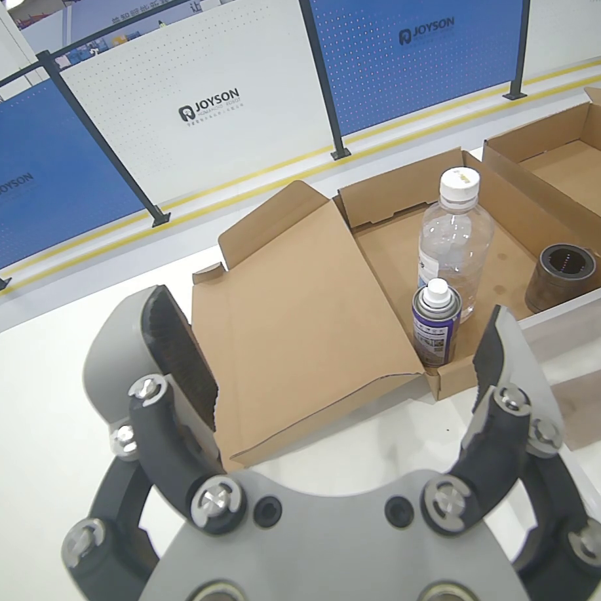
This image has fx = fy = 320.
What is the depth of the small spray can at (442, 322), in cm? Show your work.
Physical size ≈ 4.0 cm
Opposite edges: (413, 322), (459, 322)
Size in the image = 459 - 413 = 46 px
Depth = focal length × physical size / size in the image = 320 × 4.0 / 46 = 27.8 cm
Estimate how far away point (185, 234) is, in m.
2.20
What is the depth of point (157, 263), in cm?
206.1
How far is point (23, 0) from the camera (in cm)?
183.9
